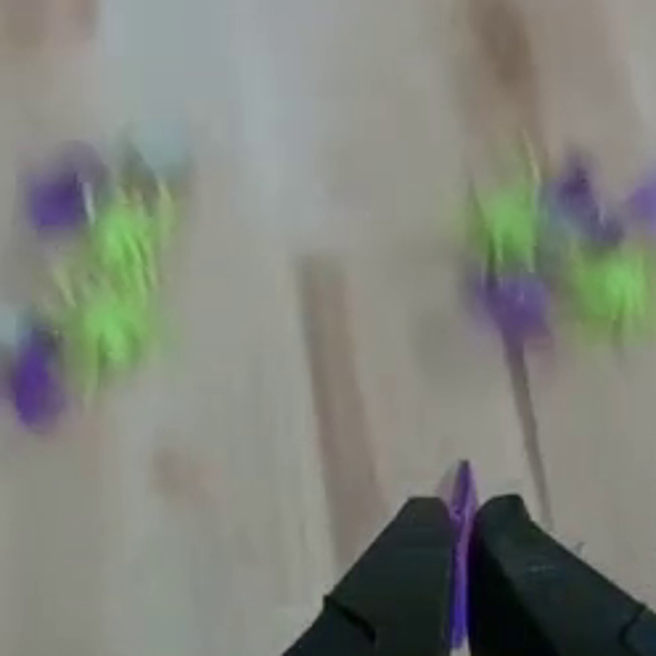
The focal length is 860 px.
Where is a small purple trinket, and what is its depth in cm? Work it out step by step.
Location: (64, 189)
Endpoints: (33, 221), (104, 167)
Apparent size = √((104 - 33)² + (221 - 167)²) = 89 px
Physical size ≈ 2.2 cm
Distance from the camera = focal length · physical size / apparent size = 860 · 2.2 / 89 = 21.3 cm
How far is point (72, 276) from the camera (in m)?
0.207
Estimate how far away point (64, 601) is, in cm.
18.3
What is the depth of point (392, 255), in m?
0.199
